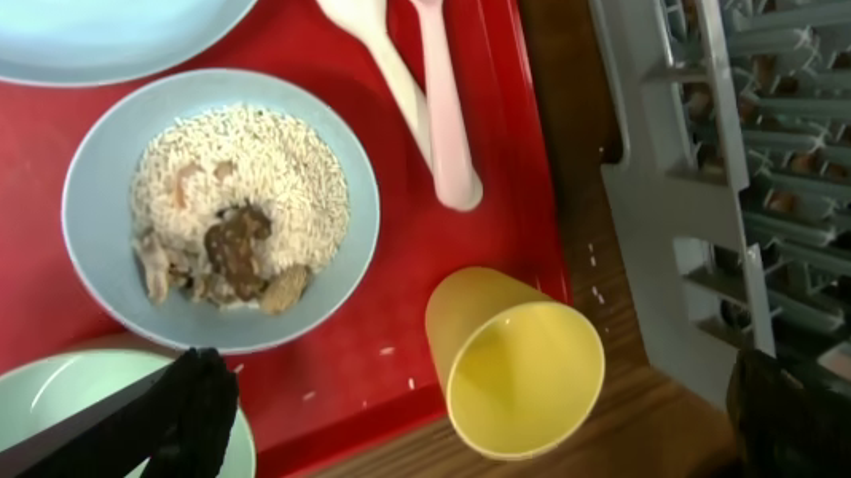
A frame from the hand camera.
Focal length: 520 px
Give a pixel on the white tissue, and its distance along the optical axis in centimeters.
not in this picture
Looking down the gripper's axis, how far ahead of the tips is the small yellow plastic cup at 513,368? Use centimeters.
12.9 cm
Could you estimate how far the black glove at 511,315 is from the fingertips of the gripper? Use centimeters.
black glove not visible
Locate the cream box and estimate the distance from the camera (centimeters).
cream box not visible
